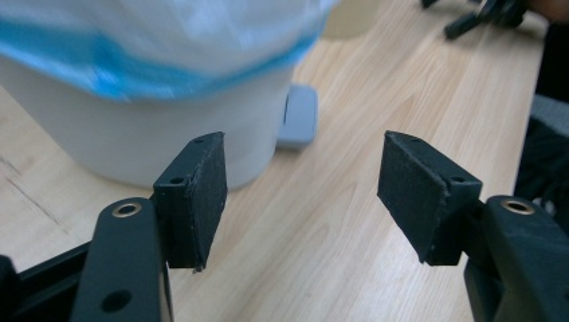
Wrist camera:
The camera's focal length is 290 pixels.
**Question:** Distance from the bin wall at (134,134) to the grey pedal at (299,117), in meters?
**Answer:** approximately 0.134 m

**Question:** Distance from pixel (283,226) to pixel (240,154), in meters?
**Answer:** approximately 0.068 m

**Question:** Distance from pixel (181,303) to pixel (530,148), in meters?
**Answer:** approximately 0.442 m

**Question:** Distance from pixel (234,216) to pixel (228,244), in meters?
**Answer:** approximately 0.023 m

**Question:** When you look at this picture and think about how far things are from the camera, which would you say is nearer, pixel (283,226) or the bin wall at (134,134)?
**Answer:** the bin wall at (134,134)

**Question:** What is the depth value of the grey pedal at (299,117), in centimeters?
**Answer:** approximately 25.5 cm

